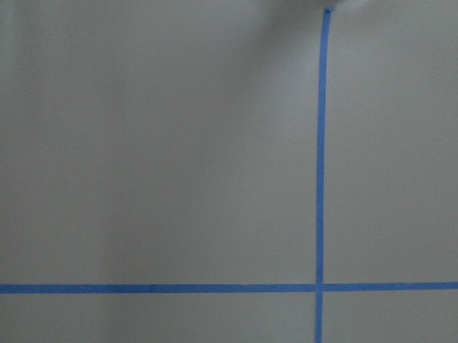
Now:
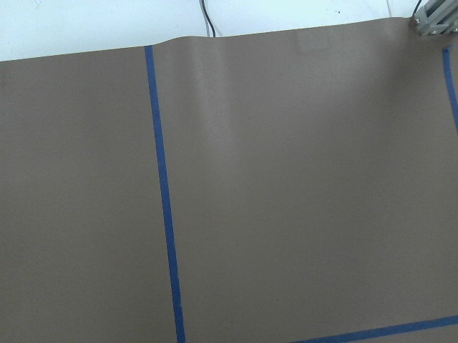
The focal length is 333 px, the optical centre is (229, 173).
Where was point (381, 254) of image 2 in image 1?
[206, 210]
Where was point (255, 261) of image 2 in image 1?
[65, 194]
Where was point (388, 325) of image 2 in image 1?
[197, 282]
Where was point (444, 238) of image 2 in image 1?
[276, 205]
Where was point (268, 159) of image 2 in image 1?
[103, 86]
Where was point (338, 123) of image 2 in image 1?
[192, 64]
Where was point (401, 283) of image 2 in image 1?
[220, 242]
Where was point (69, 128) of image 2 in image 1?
out of view
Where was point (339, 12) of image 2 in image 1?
out of view
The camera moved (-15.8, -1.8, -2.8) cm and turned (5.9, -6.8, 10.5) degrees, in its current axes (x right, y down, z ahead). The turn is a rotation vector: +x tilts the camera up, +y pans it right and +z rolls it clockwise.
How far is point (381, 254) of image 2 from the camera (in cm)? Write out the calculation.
Same point in image 1: (206, 210)
Lens distortion: small
Without the rotation = (206, 210) rotated by (-5.9, 6.8, -10.5) degrees = (256, 245)
Parallax in x = 256 − 381 = -125 px
Pixels from centre = 256 − 229 = 27 px
Depth = (focal length × move right − pixels from centre × move ahead) ÷ parallax = (333 × (-15.8) − 27 × (-2.8)) ÷ (-125) = (-5261.4 − (-75.6)) ÷ (-125) = -5185.8 ÷ (-125) = 41.5 cm
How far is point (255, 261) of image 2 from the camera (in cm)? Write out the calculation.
Same point in image 1: (65, 194)
Lens distortion: small
Without the rotation = (65, 194) rotated by (-5.9, 6.8, -10.5) degrees = (119, 252)
Parallax in x = 119 − 255 = -136 px
Pixels from centre = 119 − 229 = -110 px
Depth = (focal length × move right − pixels from centre × move ahead) ÷ parallax = (333 × (-15.8) − (-110) × (-2.8)) ÷ (-136) = (-5261.4 − 308) ÷ (-136) = -5569.4 ÷ (-136) = 41.0 cm
